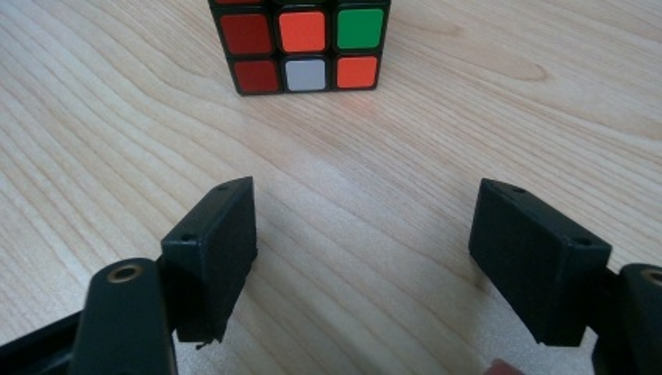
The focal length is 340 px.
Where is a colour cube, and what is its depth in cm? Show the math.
Location: (302, 44)
Edges: (224, 47), (381, 47)
Size in pixels = 381 - 224 = 157 px
Real size: about 5.4 cm
Distance = focal length * real size / size in pixels = 340 * 5.4 / 157 = 11.7 cm
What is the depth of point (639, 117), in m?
0.13
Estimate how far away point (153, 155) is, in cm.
12.1
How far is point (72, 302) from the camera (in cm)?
9.7
